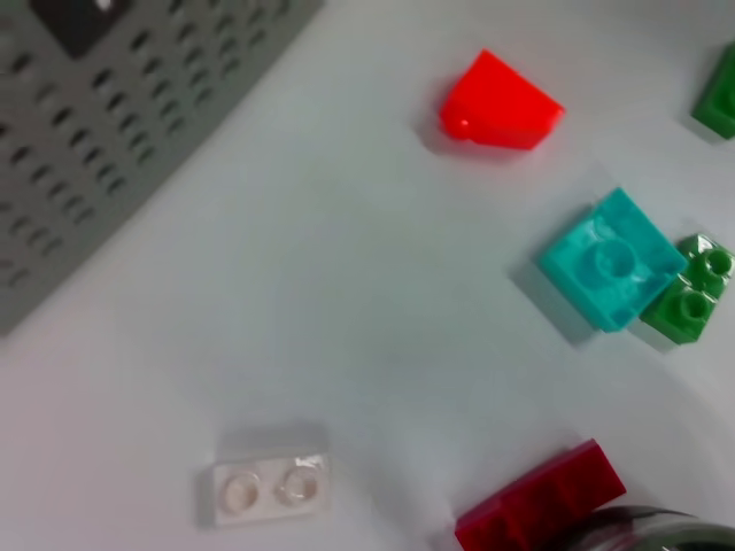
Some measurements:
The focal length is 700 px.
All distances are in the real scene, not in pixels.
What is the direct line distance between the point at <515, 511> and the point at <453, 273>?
7.1 centimetres
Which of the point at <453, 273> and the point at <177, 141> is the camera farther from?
The point at <453, 273>
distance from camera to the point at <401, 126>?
22.2 centimetres
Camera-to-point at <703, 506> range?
21.5 centimetres
